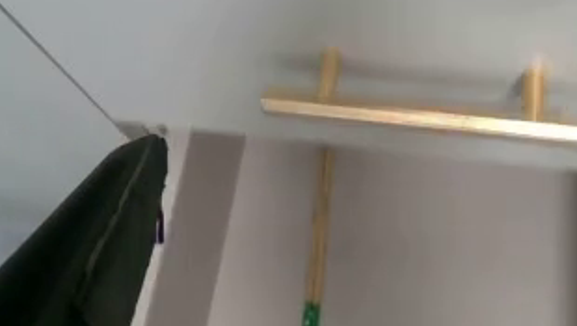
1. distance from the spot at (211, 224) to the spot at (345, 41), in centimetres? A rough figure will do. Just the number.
28
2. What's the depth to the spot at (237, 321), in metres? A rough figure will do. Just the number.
0.53
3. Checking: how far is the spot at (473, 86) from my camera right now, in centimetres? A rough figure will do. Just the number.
26
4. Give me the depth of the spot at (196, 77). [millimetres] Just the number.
294
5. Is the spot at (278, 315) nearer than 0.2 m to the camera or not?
no
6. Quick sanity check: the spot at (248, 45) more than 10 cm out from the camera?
yes
